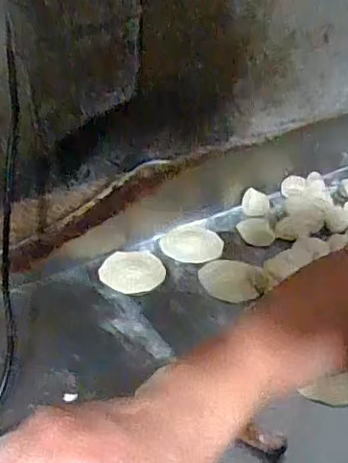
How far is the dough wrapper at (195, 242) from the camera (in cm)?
102.4
